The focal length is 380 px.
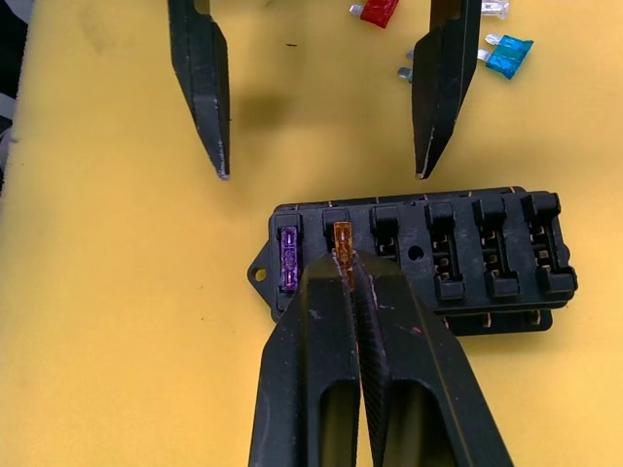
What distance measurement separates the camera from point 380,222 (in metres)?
0.118

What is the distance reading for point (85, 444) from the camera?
5.25 inches

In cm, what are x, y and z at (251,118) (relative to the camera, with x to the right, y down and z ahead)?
(-2.5, -4.8, 16.2)

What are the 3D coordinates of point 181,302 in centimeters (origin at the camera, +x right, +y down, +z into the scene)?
(-4.9, 2.7, 14.3)

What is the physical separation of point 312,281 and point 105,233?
0.368 ft

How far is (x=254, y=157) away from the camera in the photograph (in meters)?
0.157

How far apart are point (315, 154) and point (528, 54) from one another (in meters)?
0.104

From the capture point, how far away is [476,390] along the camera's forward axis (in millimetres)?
60

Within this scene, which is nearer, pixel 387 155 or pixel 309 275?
pixel 309 275

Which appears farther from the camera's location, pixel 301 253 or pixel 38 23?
pixel 38 23

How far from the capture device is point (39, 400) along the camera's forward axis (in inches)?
5.44

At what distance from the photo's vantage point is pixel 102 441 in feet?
0.437

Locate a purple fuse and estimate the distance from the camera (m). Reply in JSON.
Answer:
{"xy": [290, 262], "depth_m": 0.119}

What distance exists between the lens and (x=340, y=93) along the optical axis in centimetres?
16.3

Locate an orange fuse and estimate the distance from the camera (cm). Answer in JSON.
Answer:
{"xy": [343, 237], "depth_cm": 11.2}

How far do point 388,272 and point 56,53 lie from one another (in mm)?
189

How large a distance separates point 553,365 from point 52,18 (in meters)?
0.263

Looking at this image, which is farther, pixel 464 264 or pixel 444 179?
pixel 444 179

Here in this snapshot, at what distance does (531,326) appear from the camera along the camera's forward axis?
0.125 m
